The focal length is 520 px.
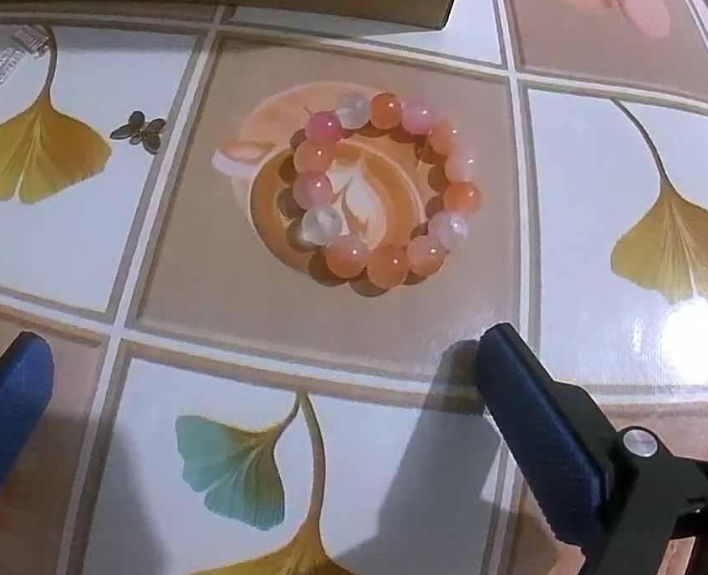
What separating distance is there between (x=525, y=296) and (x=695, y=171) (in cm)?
8.3

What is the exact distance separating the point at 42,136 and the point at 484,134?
0.132 metres

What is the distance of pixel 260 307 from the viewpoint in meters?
0.124

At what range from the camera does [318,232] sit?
130 millimetres

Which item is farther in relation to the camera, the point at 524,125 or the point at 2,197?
the point at 524,125

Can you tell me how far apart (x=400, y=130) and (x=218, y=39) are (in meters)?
0.064

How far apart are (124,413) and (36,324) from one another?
3.3 cm

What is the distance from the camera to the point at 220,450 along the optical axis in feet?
0.375

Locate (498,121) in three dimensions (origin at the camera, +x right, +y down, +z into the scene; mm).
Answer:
(45, -48, 146)

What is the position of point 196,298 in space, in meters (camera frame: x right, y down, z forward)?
(-0.038, 0.003, 0.123)

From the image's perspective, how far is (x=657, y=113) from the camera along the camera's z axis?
0.152 meters

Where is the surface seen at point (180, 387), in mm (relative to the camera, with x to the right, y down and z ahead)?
(-40, 25, 117)

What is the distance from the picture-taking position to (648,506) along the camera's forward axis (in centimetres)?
6.5

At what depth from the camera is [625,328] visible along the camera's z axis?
5.18 inches

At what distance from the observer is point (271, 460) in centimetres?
11.5

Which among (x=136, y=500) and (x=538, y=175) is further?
(x=538, y=175)

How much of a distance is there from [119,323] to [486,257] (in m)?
0.095

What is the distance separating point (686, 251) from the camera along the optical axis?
139 mm

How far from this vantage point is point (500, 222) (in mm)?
137

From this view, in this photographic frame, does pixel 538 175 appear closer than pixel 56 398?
No

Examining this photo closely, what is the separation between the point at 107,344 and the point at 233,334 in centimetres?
3.2
